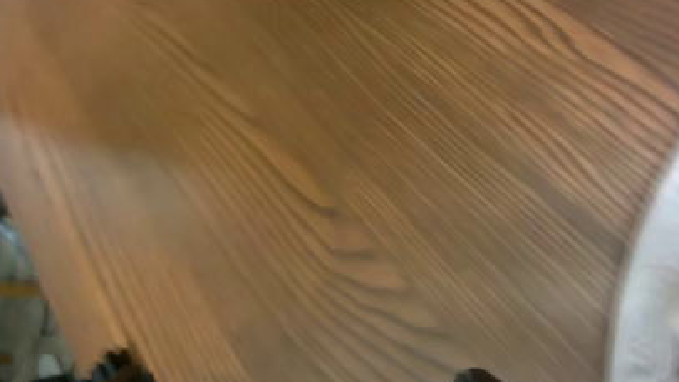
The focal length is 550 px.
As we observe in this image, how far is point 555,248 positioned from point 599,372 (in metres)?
0.059

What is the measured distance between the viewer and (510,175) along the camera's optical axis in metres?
0.288

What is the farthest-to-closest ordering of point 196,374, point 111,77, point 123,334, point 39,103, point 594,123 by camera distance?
point 39,103 → point 111,77 → point 123,334 → point 196,374 → point 594,123

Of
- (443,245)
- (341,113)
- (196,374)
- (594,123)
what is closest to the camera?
(594,123)

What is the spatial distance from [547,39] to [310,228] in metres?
0.171

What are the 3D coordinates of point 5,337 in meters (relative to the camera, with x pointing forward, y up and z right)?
(1.432, -0.407, -0.924)

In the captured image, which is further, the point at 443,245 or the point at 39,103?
the point at 39,103

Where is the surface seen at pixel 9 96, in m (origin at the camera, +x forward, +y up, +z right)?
(0.561, 0.102, -0.356)

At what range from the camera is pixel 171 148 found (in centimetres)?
41.8

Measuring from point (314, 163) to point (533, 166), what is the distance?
133 millimetres

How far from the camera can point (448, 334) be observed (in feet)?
0.952

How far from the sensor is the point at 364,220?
0.326 meters

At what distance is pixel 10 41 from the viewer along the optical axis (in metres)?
0.579

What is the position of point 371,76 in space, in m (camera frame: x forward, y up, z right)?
(0.340, 0.071, 0.019)

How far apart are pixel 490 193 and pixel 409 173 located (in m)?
0.047

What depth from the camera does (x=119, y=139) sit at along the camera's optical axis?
17.80 inches

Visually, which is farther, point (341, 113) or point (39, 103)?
point (39, 103)

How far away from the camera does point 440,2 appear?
12.78 inches

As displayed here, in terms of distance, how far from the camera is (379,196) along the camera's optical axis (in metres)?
0.324

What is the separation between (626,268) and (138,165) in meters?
0.350

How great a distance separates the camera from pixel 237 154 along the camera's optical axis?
384mm

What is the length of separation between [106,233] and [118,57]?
15.7cm

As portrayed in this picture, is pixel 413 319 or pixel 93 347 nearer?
pixel 413 319
